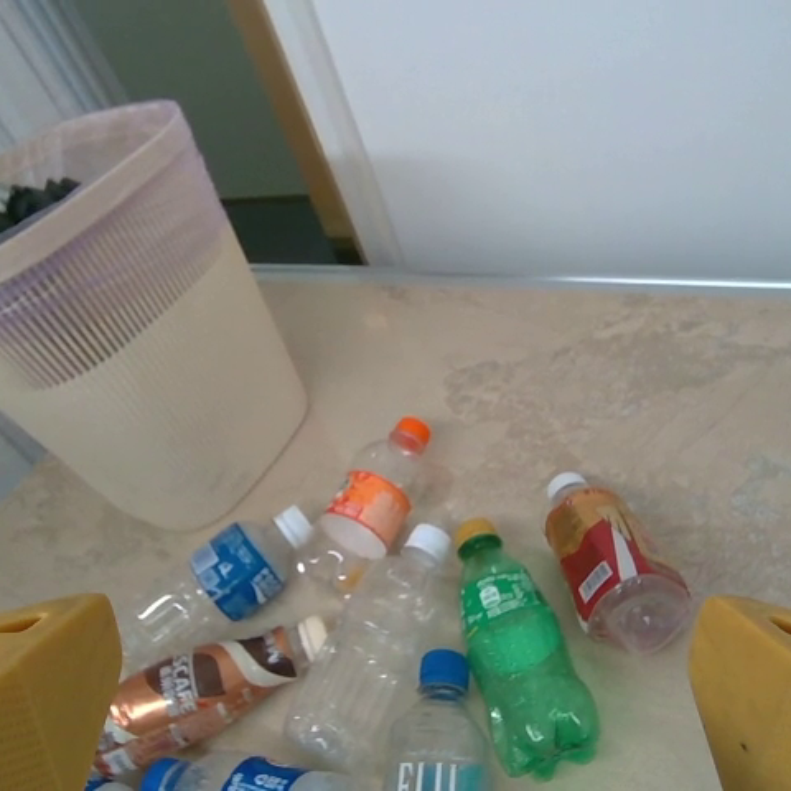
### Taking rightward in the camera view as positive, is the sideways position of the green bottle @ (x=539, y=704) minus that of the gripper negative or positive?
positive

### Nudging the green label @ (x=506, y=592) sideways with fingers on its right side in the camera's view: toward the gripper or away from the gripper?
toward the gripper

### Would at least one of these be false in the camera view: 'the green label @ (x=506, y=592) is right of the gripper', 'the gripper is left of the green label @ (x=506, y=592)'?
no

